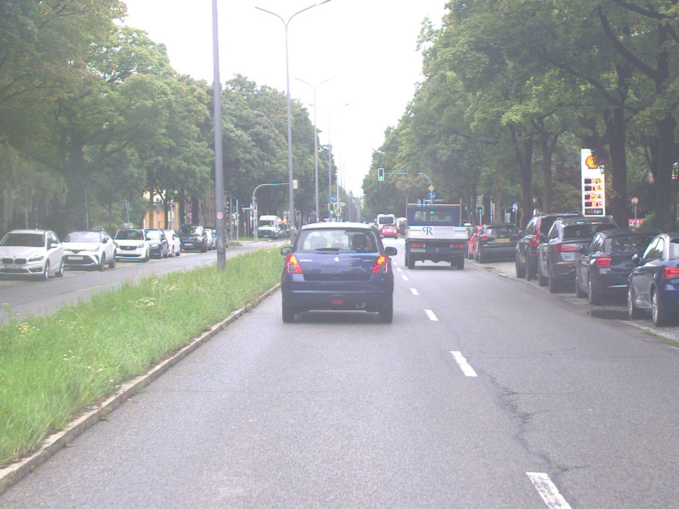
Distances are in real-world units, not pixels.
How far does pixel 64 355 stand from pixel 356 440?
3918mm

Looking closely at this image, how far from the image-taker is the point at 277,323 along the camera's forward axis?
23.6 metres

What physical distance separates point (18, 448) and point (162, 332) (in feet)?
23.1

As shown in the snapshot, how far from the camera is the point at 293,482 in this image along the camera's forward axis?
933cm

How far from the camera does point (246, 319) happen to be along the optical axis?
78.5 ft

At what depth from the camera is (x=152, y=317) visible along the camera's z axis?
18.3m

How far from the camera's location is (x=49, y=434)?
9918 millimetres

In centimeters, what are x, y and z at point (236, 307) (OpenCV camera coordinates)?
(-153, 78, 2345)

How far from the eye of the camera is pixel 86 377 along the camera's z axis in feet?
37.8

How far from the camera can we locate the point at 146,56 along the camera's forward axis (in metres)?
72.6

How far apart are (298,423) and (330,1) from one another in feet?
172

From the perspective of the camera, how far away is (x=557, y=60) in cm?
3837

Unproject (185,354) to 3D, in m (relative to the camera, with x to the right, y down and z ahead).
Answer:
(-1.65, 1.06, 16.97)

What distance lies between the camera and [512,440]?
36.6ft

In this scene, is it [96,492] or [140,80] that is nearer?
[96,492]

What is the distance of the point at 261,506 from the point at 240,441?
2440mm

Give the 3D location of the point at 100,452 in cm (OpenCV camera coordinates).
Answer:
(-159, 131, 1050)

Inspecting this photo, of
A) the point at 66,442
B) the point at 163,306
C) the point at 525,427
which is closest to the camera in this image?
the point at 66,442

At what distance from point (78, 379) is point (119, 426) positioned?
21.7 inches

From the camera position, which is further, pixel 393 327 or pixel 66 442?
pixel 393 327

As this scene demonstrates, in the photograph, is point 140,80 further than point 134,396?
Yes

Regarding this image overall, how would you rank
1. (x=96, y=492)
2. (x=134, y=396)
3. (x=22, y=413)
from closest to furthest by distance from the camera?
(x=96, y=492), (x=22, y=413), (x=134, y=396)

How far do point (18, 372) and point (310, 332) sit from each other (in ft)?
33.7
